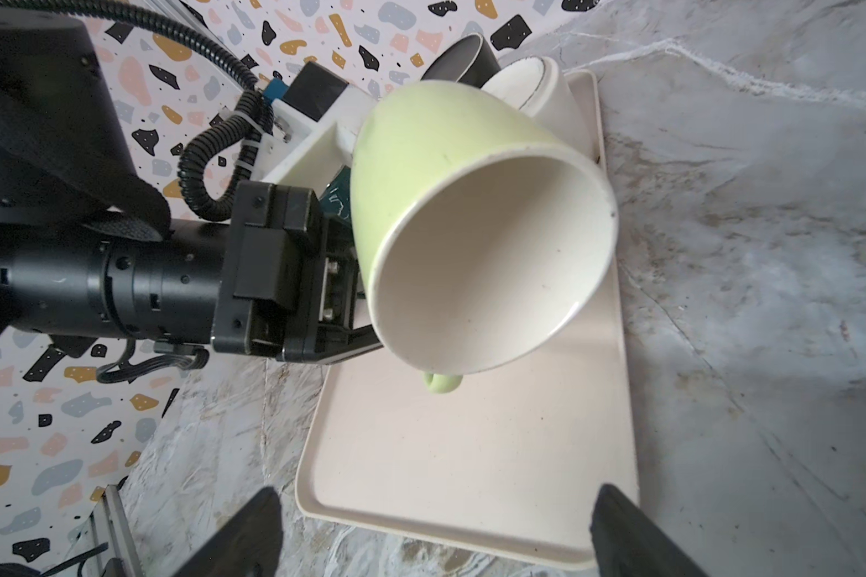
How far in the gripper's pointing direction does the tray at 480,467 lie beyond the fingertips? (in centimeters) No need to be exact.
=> Approx. 10 cm.
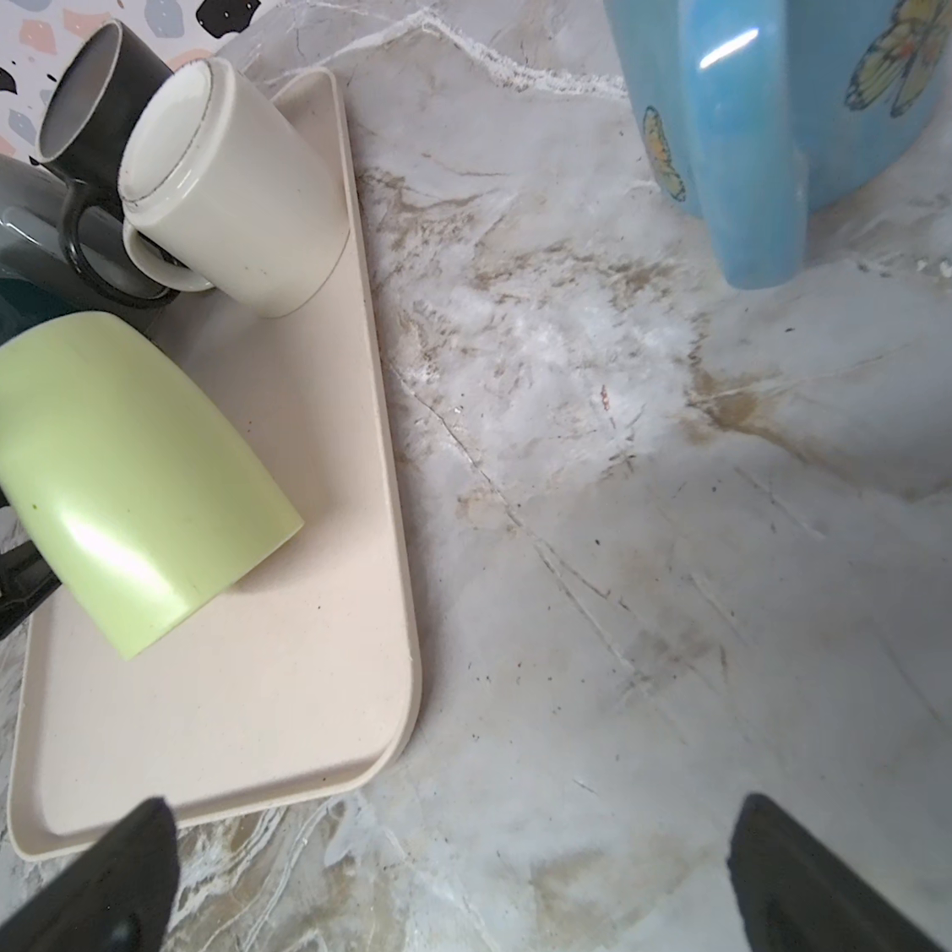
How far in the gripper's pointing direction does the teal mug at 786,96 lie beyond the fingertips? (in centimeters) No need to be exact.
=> Approx. 7 cm.
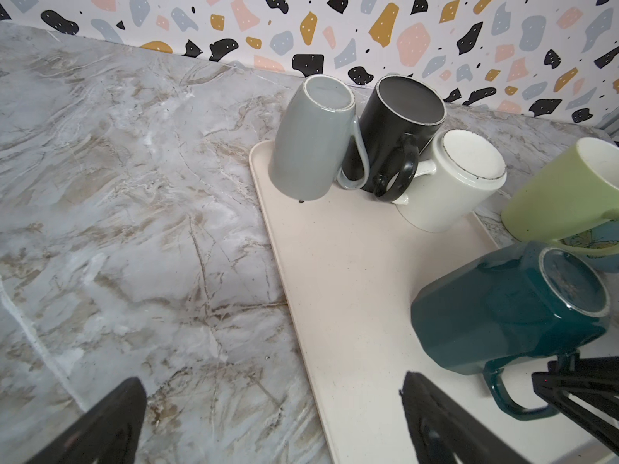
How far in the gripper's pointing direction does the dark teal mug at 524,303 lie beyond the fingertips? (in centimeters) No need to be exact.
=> Approx. 7 cm.
